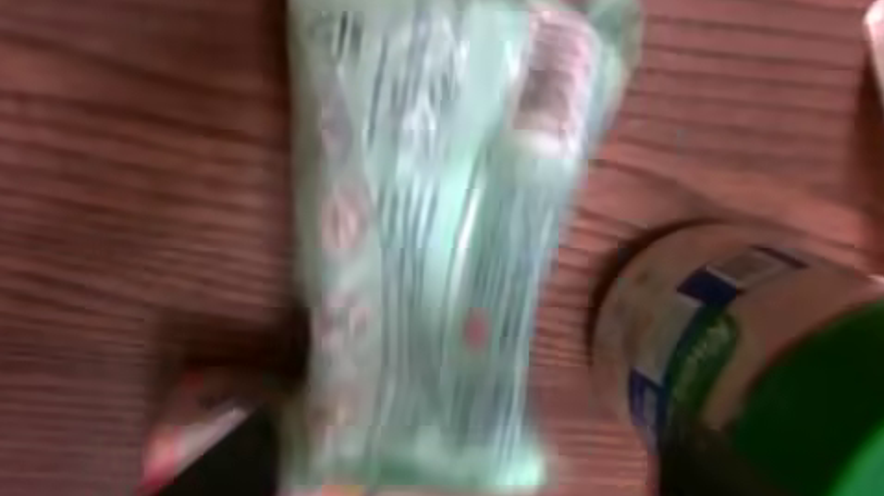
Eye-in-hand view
The green lid at pixel (x=881, y=426) sideways from the fingers: how far?
a. right: 2.8 inches
b. left: 2.8 inches
a
Need the vertical delta between the gripper's pointing axis and the green lid at pixel (x=881, y=426) in gripper coordinates.
up: 0.1 inches
